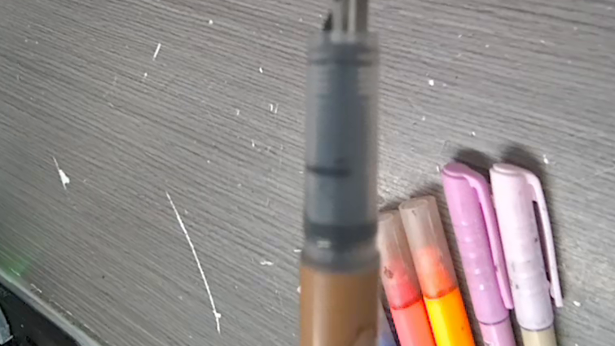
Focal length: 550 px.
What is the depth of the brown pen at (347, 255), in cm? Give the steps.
True size ≈ 1.1 cm
Edges: (301, 255), (378, 255)
Size in pixels = 378 - 301 = 77 px
Depth = focal length × true size / size in pixels = 550 × 1.1 / 77 = 7.9 cm
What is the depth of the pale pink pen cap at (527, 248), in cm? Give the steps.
True size ≈ 5.7 cm
Edges: (514, 165), (540, 329)
Size in pixels = √((540 - 514)² + (329 - 165)²) = 166 px
Depth = focal length × true size / size in pixels = 550 × 5.7 / 166 = 18.9 cm
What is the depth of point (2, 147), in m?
0.389
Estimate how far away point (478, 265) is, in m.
0.206
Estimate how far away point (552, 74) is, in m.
0.192
